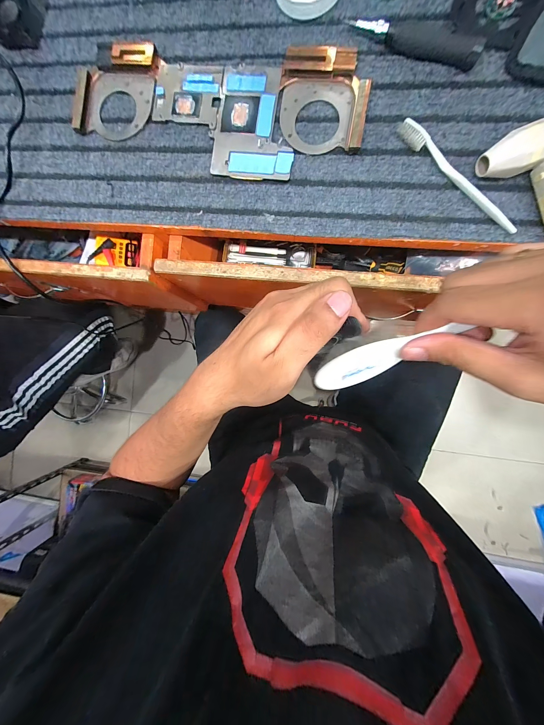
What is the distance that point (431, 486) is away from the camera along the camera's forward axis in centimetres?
92.6

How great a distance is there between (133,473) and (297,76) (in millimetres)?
481

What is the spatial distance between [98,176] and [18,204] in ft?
0.398

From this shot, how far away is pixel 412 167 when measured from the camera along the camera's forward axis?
0.268 metres

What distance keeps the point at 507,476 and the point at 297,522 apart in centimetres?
121.8

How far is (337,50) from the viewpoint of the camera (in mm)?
266

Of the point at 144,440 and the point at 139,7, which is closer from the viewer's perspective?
the point at 144,440

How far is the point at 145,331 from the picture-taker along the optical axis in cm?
109.8

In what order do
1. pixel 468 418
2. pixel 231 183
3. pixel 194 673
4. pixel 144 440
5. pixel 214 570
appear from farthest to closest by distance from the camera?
1. pixel 468 418
2. pixel 231 183
3. pixel 144 440
4. pixel 214 570
5. pixel 194 673

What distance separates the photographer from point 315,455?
1.026 feet

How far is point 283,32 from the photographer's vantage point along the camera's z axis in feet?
0.925

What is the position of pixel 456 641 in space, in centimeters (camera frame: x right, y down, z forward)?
(12.5, 18.9, 16.5)

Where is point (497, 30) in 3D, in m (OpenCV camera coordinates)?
(0.234, -0.343, 0.252)

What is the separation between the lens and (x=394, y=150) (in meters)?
0.270

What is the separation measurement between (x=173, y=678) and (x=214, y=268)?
0.339 meters

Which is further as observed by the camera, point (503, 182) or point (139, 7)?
point (139, 7)

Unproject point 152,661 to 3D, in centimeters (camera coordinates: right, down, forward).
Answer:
(-7.1, 17.6, 14.4)

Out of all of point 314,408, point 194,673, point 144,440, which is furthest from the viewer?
point 314,408

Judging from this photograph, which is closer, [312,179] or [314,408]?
[312,179]

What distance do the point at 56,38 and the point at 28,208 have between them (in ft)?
0.713

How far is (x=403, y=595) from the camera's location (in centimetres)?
18.5

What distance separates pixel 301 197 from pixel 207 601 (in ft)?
1.261

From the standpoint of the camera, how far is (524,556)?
99.2cm
